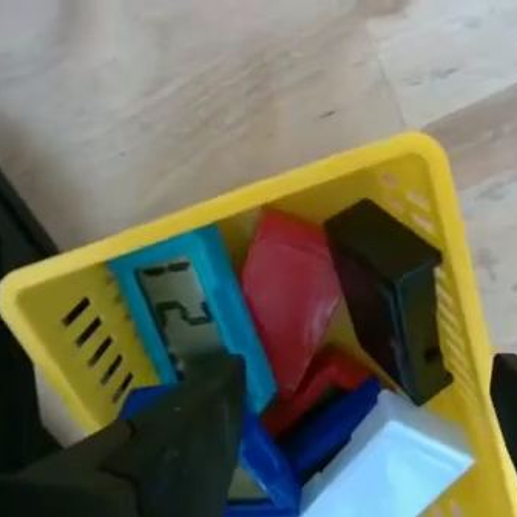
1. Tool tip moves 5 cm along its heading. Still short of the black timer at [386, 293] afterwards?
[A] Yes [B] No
B
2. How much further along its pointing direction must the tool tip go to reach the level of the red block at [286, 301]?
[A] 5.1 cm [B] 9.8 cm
A
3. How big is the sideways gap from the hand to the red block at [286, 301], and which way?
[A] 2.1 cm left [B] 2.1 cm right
A
